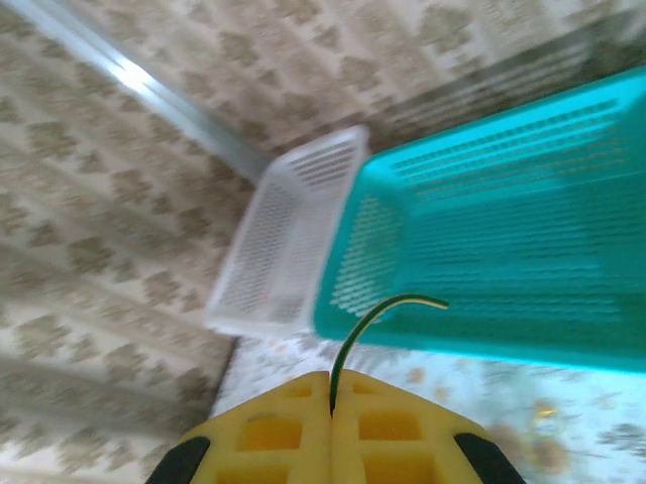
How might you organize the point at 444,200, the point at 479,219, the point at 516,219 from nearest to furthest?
the point at 516,219, the point at 479,219, the point at 444,200

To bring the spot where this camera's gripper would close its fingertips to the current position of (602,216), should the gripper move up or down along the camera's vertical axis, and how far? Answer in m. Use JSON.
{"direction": "up", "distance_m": 0.061}

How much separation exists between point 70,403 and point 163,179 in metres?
0.41

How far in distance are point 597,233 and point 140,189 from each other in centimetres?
70.2

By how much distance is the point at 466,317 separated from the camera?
444 mm

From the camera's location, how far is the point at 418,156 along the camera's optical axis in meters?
0.50

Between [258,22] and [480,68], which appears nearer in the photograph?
[480,68]

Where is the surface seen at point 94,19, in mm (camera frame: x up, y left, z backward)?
(366, 382, -642)

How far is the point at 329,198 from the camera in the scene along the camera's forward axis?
758mm

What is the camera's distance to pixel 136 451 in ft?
2.22

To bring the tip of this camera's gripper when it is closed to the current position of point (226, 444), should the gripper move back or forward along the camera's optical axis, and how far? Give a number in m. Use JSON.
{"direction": "back", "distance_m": 0.031}

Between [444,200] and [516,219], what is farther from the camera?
[444,200]

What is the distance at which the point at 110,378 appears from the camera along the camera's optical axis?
66.2cm

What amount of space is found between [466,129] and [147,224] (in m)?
0.57

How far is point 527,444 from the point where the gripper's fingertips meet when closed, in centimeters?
34.4

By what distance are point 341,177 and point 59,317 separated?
52.2 cm

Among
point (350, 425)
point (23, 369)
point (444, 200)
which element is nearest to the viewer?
point (350, 425)

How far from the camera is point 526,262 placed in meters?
0.43

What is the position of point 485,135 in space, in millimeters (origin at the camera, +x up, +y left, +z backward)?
(119, -178, -438)

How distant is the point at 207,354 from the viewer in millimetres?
782

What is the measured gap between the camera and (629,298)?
34.5 cm

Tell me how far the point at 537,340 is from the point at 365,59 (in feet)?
1.39

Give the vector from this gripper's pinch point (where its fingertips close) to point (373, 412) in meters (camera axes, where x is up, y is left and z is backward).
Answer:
(0.005, -0.008, 0.022)

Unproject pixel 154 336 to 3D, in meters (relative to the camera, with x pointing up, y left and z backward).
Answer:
(-0.173, 0.312, -0.716)

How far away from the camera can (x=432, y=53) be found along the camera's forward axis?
20.31 inches

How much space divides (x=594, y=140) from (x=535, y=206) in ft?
0.30
